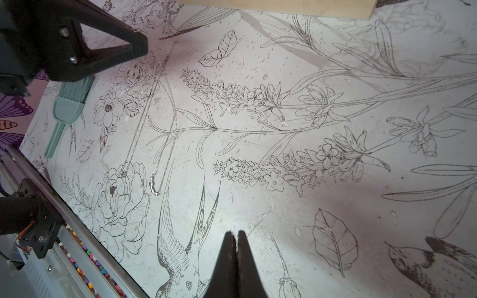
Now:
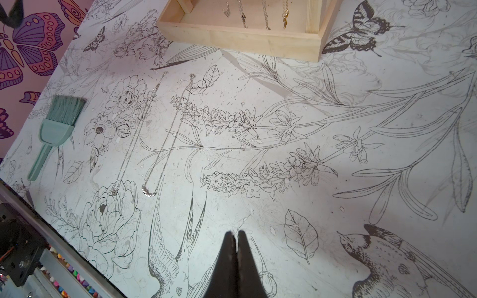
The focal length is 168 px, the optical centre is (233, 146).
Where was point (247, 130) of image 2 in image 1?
[270, 109]
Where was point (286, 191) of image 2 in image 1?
[317, 187]
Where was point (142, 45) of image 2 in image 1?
[150, 11]
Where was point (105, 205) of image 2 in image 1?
[115, 188]
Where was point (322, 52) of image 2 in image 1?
[376, 5]
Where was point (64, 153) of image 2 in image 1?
[76, 131]
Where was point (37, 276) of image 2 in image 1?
[56, 251]
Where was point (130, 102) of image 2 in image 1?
[138, 77]
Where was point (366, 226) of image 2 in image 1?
[428, 239]
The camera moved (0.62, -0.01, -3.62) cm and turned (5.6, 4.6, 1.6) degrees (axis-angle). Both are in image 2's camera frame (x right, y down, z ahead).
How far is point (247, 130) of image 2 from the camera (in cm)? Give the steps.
In image 1: (270, 109)
Lens distortion: small
Without the rotation = (270, 109) rotated by (-5.6, -4.6, -1.6) degrees = (255, 126)
Shift in x = 255 - 247 = 8 px, too small to triangulate
Depth by eye ≈ 23.8 cm
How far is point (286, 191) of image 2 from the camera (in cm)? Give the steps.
In image 1: (317, 187)
Lens distortion: small
Without the rotation = (317, 187) rotated by (-5.6, -4.6, -1.6) degrees = (304, 201)
Shift in x = 304 - 286 = 18 px
Pixels from centre = 304 - 233 = 71 px
Depth = (focal length * move right - pixels from centre * move ahead) / shift = (168 * 0.62 - 71 * (-3.62)) / 18 = (104.16 - (-257.02)) / 18 = 361.18 / 18 = 20.1 cm
